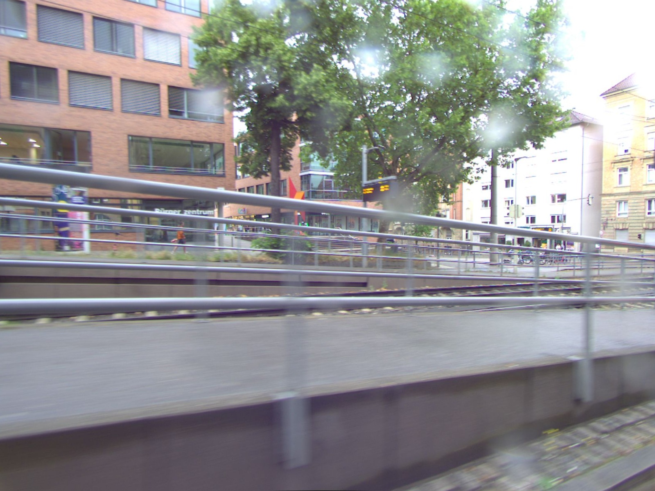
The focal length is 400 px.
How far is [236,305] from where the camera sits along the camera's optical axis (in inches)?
371

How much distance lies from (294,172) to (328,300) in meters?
39.8

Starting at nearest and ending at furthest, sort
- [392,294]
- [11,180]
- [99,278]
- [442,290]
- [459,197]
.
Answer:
[99,278]
[392,294]
[442,290]
[11,180]
[459,197]

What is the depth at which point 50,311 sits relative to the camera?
796 centimetres

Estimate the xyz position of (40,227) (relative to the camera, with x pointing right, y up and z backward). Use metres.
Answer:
(-16.40, 0.99, -22.88)

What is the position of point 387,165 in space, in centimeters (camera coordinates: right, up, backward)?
(422, 539, -2833)

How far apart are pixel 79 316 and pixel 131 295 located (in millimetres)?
1771

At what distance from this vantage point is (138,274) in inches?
380

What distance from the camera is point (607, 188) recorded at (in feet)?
167

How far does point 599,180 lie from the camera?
51535 mm

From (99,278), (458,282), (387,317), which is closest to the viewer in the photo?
(387,317)

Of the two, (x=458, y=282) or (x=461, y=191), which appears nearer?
(x=458, y=282)

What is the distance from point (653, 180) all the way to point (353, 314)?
5356cm

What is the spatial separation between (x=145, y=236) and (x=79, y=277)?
1751 centimetres

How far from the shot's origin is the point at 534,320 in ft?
15.6

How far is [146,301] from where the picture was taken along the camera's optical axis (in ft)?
28.6

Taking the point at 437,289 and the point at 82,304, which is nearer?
the point at 82,304

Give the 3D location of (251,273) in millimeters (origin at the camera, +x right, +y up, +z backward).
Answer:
(-2089, -747, -11076)

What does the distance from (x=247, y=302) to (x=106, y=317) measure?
3339 mm

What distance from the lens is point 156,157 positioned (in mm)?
32078

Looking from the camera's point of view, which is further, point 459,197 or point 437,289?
point 459,197

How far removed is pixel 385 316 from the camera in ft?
26.4

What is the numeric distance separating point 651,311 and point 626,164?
52958 millimetres
